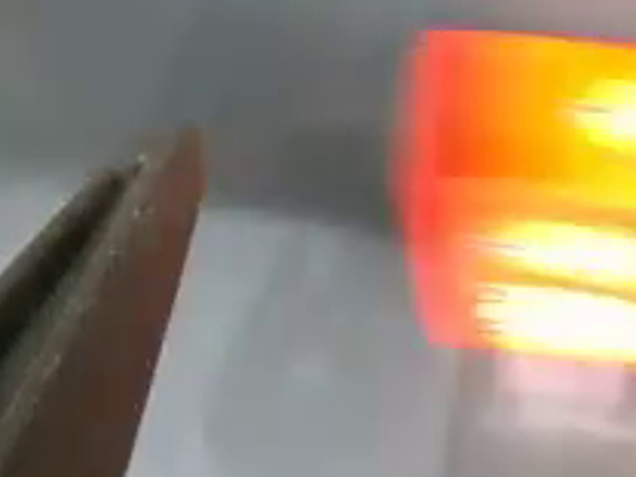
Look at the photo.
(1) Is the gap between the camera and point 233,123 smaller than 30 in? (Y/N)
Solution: Y
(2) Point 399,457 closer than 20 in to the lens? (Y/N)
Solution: Y
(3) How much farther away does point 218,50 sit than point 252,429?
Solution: 3.0 in
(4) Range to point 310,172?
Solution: 13.9 in
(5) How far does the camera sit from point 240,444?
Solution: 12.2 in
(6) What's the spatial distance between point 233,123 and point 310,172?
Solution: 1.4 in
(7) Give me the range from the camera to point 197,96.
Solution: 14.8 in
